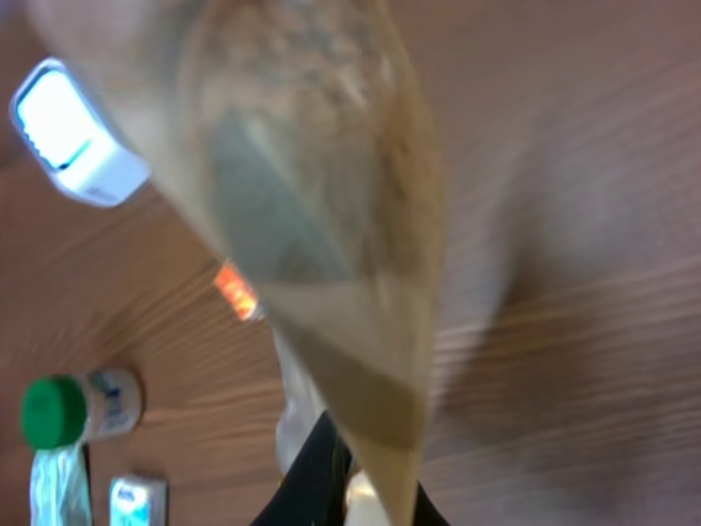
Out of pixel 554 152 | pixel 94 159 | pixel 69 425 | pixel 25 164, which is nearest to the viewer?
pixel 554 152

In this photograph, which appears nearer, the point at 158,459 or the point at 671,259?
the point at 671,259

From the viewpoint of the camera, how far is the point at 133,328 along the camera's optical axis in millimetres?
498

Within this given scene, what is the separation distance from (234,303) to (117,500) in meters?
0.234

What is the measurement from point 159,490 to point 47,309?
10.93 inches

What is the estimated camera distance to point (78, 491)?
0.506m

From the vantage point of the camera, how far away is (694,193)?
0.268 m

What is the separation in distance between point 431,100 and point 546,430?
24.2 centimetres

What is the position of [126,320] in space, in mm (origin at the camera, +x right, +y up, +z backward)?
(-238, -61, -506)

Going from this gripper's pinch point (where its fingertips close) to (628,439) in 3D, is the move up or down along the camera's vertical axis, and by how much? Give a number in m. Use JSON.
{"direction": "down", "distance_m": 0.070}

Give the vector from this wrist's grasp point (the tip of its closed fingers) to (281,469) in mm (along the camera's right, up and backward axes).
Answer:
(-59, -138, -300)

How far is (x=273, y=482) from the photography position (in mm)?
399

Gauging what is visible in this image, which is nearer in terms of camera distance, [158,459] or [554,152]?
[554,152]

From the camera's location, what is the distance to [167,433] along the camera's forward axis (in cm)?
46.5

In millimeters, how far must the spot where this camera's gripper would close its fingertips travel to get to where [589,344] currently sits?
244

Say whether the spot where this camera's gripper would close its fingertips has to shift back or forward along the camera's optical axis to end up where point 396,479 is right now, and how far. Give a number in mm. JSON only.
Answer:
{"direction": "back", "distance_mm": 30}

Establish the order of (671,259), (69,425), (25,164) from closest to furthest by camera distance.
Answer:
(671,259), (69,425), (25,164)

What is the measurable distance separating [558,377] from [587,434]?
0.121 feet

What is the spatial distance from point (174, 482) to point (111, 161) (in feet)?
1.030

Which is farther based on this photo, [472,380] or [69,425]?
[69,425]

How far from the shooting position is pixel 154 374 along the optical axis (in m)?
0.479

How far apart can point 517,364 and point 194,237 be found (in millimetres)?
316

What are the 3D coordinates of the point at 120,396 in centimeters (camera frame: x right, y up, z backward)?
(-22.2, -12.9, -45.9)

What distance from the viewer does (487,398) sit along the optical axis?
0.318 m

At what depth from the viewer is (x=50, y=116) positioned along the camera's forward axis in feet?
1.509

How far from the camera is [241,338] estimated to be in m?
0.425

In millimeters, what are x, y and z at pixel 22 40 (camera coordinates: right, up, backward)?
(-327, 223, -473)
